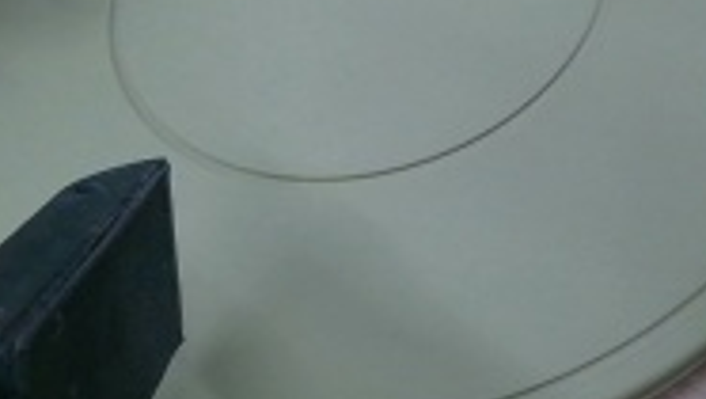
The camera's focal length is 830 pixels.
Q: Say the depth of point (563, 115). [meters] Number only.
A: 0.101
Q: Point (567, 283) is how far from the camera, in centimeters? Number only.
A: 9.1
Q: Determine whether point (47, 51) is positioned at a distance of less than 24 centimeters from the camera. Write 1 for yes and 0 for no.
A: 1
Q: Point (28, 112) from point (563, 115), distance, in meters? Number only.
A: 0.077
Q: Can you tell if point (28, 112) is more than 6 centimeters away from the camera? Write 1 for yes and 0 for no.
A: 1
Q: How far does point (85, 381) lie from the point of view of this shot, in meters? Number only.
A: 0.069
